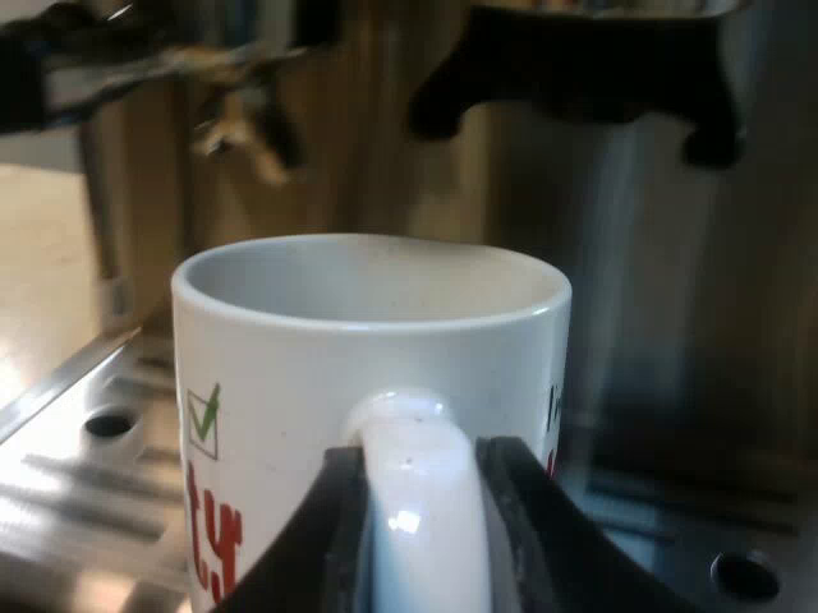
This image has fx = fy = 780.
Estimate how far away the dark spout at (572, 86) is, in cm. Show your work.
Real size: about 7.7 cm
Edge pixels: (423, 81), (732, 93)
Size in the image = sqrt((732 - 423)^2 + (93 - 81)^2) = 309 px
Depth = focal length * real size / size in the image = 780 * 7.7 / 309 = 19.4 cm
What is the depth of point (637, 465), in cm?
27.6
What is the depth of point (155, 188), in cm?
30.0
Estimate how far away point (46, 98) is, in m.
0.182
